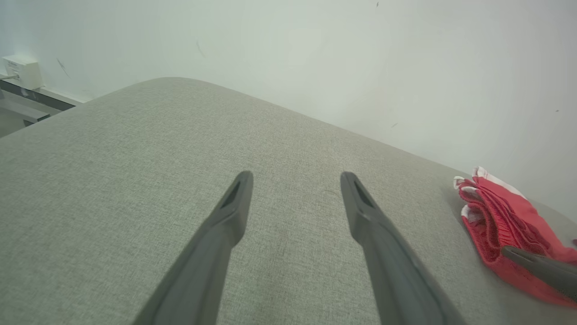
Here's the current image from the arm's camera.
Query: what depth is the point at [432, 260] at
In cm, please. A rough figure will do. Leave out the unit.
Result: 23
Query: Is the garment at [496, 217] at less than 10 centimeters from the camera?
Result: no
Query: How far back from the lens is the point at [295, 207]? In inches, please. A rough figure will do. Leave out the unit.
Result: 9
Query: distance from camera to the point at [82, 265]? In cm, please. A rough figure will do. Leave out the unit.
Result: 15
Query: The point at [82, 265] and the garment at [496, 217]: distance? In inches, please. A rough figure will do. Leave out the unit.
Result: 16
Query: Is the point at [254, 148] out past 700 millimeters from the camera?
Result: no
